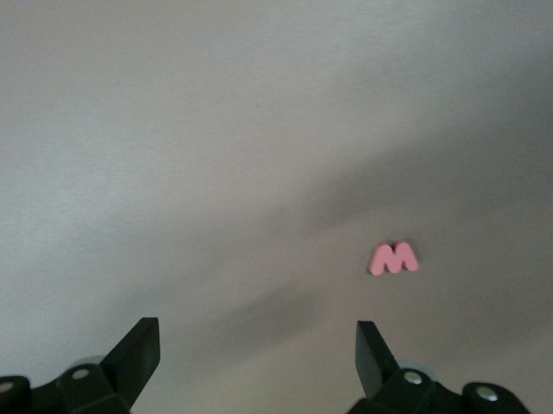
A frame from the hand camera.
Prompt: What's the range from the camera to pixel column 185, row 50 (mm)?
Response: About 228 millimeters

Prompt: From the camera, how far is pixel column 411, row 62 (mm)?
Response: About 229 millimeters

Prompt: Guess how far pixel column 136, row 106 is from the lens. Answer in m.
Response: About 0.236 meters

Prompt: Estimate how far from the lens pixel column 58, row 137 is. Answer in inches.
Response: About 9.5 inches

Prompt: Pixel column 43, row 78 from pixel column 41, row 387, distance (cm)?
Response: About 21.5 centimeters

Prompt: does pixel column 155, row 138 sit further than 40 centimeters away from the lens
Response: No

